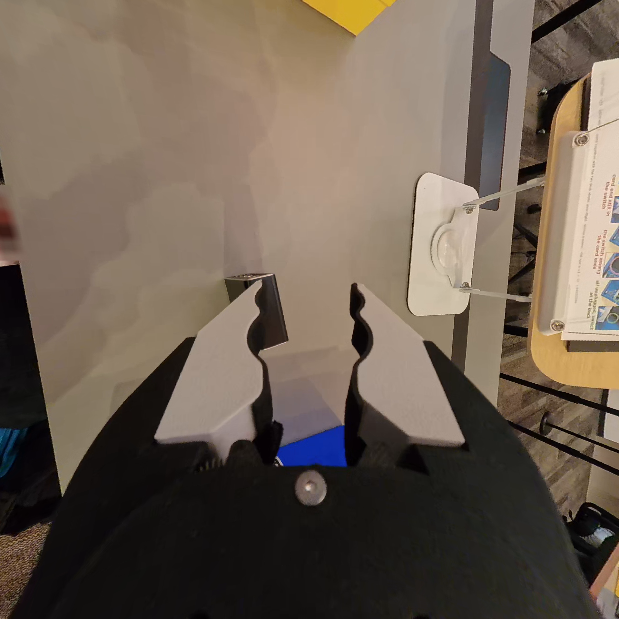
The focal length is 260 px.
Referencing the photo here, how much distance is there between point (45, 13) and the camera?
0.195m

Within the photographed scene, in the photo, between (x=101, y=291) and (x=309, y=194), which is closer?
(x=101, y=291)

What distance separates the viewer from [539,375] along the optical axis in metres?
2.390

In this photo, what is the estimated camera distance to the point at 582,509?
2.074 metres

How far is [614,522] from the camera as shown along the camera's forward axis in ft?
6.380

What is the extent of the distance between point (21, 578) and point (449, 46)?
167.5 cm

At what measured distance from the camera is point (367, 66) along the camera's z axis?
0.335 m

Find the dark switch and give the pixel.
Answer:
[273, 311]

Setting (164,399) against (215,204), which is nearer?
(164,399)

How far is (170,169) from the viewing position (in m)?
0.245

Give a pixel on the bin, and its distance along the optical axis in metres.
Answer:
(348, 13), 0.293 metres

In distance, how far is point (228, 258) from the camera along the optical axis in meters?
0.281

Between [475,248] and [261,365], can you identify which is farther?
[475,248]

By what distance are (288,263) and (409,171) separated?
0.245 metres

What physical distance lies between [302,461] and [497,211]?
578mm

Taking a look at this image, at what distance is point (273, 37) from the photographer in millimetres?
275

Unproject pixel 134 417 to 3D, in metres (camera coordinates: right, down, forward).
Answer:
(-0.044, 0.027, 0.066)

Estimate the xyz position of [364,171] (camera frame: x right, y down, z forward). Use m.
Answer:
(0.075, -0.188, 0.353)

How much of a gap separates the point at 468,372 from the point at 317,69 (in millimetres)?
571
